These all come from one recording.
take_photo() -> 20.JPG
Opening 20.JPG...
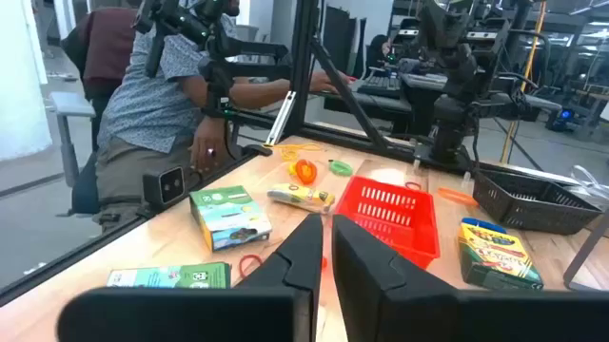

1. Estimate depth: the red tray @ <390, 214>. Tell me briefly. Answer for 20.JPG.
I'd estimate 447 millimetres.
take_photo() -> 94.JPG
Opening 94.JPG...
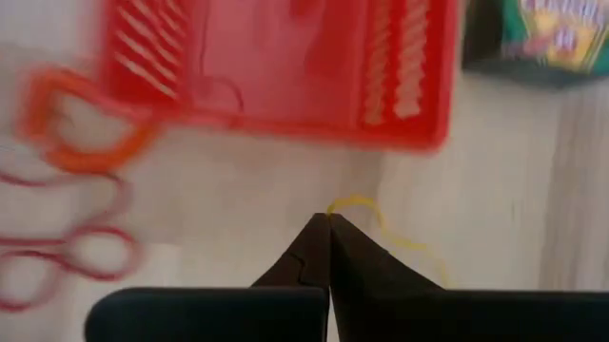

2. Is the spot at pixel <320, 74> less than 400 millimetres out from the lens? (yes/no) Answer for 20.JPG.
No
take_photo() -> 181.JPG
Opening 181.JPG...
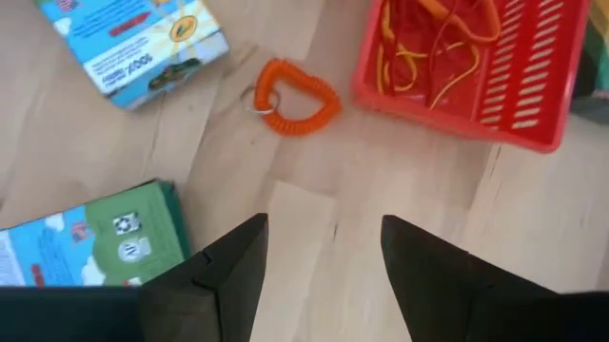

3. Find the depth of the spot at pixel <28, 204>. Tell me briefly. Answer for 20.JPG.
The spot at pixel <28, 204> sits about 1427 millimetres away.
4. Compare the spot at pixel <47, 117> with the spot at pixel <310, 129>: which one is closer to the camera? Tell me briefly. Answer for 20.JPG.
The closer one is the spot at pixel <310, 129>.
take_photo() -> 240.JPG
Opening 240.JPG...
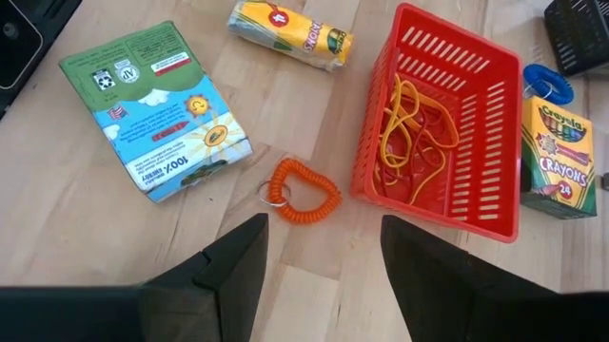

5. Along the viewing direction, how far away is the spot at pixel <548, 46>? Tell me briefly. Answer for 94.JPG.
The camera is 156 millimetres from the spot at pixel <548, 46>.
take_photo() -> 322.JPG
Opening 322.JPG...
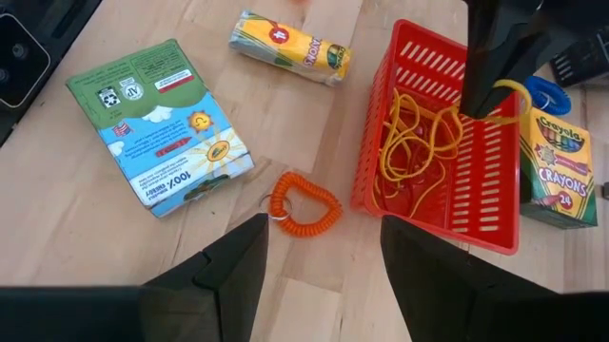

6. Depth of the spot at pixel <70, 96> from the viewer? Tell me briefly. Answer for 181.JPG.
Looks like 183 millimetres.
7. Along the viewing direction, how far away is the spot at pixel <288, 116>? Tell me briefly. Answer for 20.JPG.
Close to 766 millimetres.
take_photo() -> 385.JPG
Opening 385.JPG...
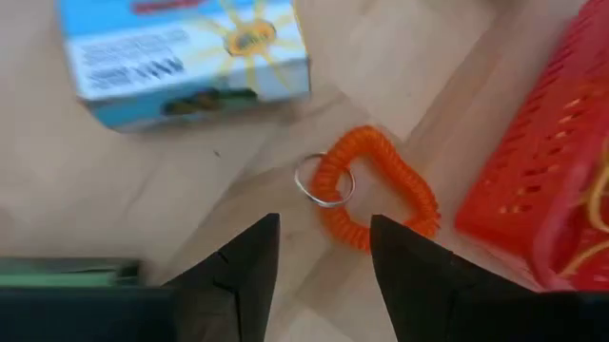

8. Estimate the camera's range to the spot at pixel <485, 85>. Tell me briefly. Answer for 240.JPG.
Approximately 264 millimetres.
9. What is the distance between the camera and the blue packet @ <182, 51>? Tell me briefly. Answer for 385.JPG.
Looks like 97 millimetres.
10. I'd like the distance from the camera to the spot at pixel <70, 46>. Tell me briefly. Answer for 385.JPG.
Maybe 93 millimetres.
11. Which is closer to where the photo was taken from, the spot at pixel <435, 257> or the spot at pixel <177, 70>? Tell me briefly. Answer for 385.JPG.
Pretty sure it's the spot at pixel <435, 257>.
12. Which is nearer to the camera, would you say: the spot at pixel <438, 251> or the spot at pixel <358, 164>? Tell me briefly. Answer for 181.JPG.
The spot at pixel <438, 251> sits closer.
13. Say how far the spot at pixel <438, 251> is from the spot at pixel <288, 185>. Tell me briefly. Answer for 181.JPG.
roughly 129 millimetres
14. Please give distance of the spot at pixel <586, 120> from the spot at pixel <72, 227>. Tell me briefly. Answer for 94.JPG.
Roughly 297 millimetres in a straight line.
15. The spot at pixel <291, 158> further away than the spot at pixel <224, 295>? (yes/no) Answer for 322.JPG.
Yes
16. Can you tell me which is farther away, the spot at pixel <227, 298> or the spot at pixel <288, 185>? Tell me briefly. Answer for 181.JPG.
The more distant is the spot at pixel <288, 185>.
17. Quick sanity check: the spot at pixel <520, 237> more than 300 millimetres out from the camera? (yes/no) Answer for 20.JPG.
Yes
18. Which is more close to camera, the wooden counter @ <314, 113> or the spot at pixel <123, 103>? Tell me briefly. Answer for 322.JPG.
Should be the spot at pixel <123, 103>.
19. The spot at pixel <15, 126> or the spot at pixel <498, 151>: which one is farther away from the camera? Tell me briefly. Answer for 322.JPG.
The farther one is the spot at pixel <498, 151>.
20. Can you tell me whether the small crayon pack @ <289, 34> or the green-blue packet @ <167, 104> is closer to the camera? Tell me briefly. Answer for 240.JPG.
It looks like the green-blue packet is nearer.
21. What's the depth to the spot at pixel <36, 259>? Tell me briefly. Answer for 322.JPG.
Around 184 millimetres.
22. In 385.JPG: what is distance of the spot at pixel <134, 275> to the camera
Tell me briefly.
Maybe 98 millimetres.
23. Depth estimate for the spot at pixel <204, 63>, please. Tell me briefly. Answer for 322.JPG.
Somewhere near 245 millimetres.
